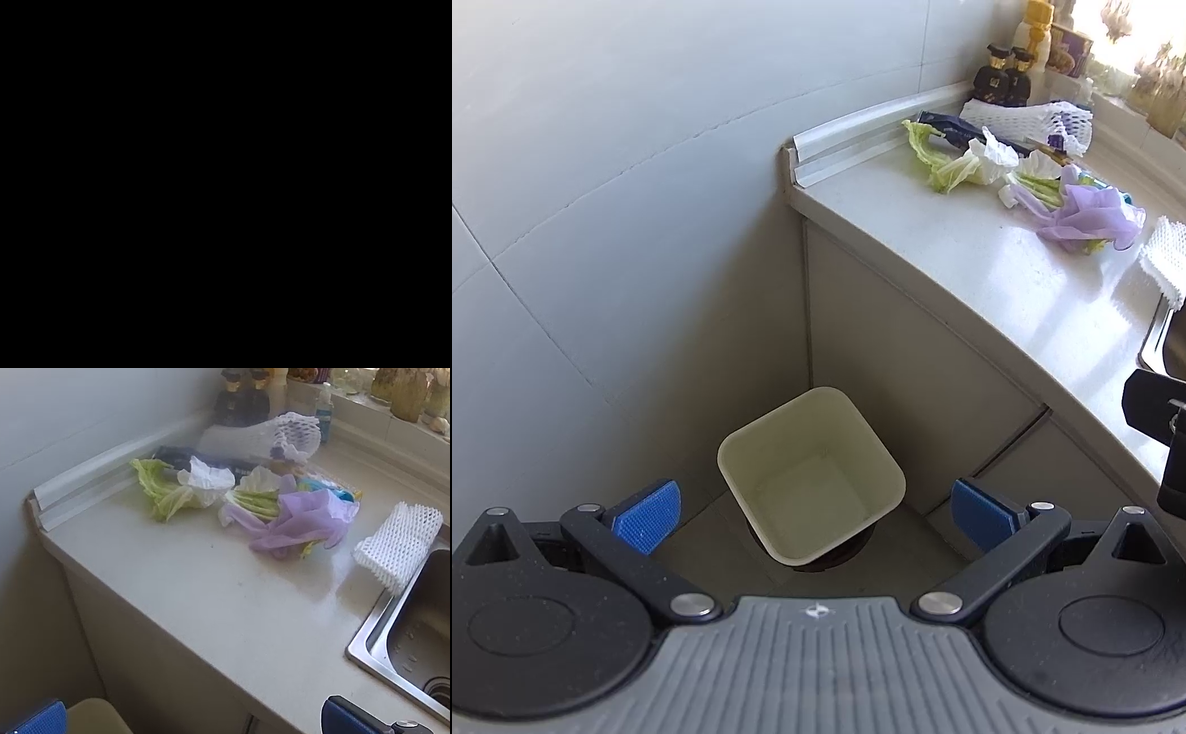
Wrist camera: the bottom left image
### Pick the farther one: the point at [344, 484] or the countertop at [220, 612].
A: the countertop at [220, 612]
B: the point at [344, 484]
B

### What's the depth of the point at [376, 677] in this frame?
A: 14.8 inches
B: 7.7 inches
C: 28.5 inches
A

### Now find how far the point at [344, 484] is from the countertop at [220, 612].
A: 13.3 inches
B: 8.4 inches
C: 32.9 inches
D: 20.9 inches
A

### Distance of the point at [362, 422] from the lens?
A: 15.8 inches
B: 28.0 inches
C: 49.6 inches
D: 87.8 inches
B

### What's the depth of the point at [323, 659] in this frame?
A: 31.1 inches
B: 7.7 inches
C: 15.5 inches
C

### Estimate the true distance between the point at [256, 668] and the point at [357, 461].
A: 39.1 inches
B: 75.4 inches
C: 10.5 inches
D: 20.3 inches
D

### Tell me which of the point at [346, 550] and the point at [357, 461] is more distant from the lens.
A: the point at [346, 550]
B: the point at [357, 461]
B

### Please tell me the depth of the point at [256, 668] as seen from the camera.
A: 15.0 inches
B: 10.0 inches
A

